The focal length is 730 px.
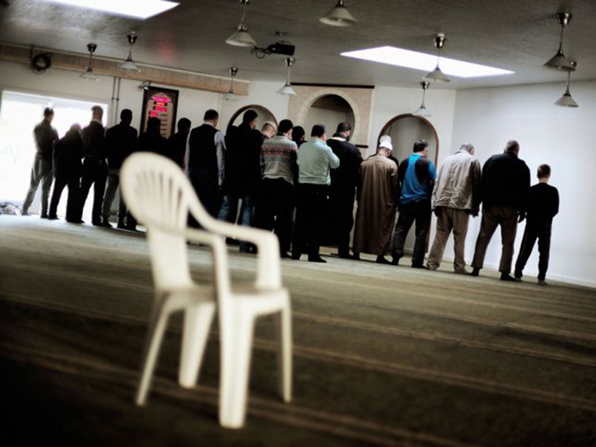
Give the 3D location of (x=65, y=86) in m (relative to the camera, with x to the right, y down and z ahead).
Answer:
(-4.40, -2.58, 13.87)

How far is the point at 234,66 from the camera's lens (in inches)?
517

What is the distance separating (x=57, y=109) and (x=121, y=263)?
9062mm

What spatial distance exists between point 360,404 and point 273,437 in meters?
0.56

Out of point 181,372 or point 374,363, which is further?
point 374,363

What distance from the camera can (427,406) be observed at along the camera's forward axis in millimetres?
2709

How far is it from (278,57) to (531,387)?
920 centimetres

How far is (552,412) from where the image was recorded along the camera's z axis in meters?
2.91

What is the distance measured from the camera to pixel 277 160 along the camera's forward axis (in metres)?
7.87

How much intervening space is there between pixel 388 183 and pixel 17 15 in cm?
593

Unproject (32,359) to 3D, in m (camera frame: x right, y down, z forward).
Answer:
(-0.95, 0.49, 2.64)

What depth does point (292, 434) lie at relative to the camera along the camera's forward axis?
2.18 m

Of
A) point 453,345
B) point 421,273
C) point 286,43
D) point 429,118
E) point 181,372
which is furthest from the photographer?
point 429,118

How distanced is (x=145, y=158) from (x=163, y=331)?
57 centimetres

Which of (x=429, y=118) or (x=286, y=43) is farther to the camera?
(x=429, y=118)

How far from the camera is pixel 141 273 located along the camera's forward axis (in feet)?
18.3

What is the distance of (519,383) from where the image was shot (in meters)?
3.30

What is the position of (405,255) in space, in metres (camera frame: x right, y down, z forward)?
(1.91, 0.57, 13.04)

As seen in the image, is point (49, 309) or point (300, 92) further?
point (300, 92)

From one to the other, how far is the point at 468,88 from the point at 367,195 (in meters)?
4.06

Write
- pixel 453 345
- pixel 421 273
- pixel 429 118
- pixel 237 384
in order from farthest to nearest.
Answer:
pixel 429 118, pixel 421 273, pixel 453 345, pixel 237 384

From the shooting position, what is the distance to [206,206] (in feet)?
28.6

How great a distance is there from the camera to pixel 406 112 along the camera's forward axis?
13.1 metres
